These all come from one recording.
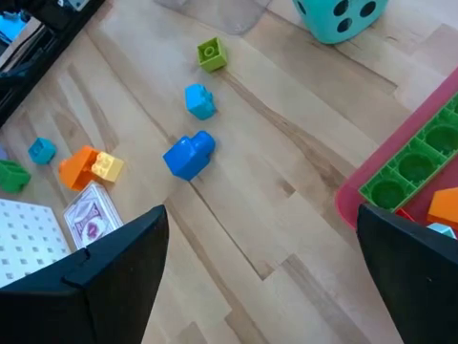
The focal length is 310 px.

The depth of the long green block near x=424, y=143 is 24 cm.
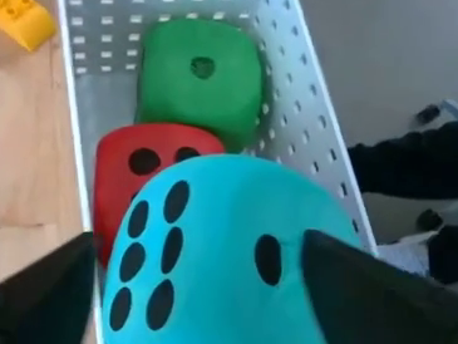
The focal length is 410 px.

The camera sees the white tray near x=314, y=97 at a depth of 24 cm.
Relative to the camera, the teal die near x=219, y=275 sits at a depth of 12 cm.
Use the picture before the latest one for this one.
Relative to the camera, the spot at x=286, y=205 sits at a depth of 32 cm.
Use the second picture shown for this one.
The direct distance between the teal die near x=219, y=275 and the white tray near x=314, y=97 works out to 15 cm.
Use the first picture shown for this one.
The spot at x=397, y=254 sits 8 cm from the camera.
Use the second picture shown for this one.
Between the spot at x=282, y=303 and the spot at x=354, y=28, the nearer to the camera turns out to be the spot at x=282, y=303.
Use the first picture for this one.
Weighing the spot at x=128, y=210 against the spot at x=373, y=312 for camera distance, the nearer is the spot at x=373, y=312.
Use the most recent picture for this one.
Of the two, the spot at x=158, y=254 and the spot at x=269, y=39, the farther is the spot at x=269, y=39.
